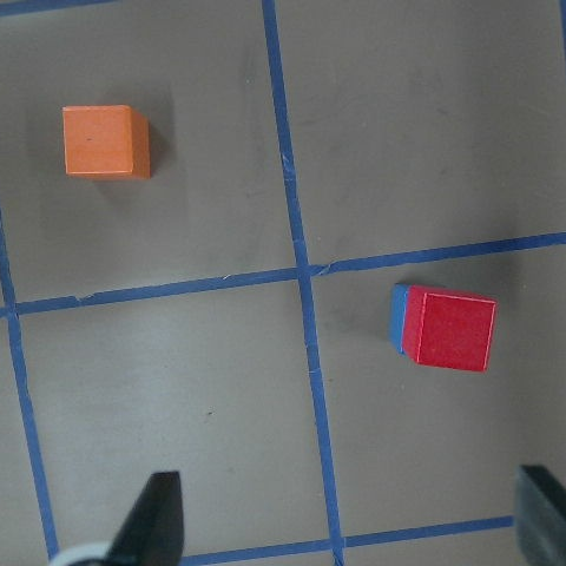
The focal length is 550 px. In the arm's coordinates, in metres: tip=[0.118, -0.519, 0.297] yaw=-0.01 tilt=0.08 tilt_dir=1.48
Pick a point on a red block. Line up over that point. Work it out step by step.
Red block: at (447, 323)
Where the gripper would land: (317, 342)
Gap right in the picture ≈ 0.084 m
Gap up in the picture ≈ 0.024 m
Picture right, in the arm's axes = (cos(yaw), sin(yaw)) = (cos(-0.01), sin(-0.01)) = (1.000, -0.010)
Picture up, in the arm's axes = (-sin(yaw), cos(yaw)) = (0.010, 1.000)
Move = gap right × picture right + gap up × picture up = 0.084 × (1.000, -0.010) + 0.024 × (0.010, 1.000) = (0.084, 0.023) m
New position = tip + move = (0.118, -0.519) + (0.084, 0.023) = (0.202, -0.496) m
Length of the move = √(0.084² + 0.023²) = 0.087 m
Lined up to begin with (within 0.02 m)? 0.087 ≥ 0.02, so no
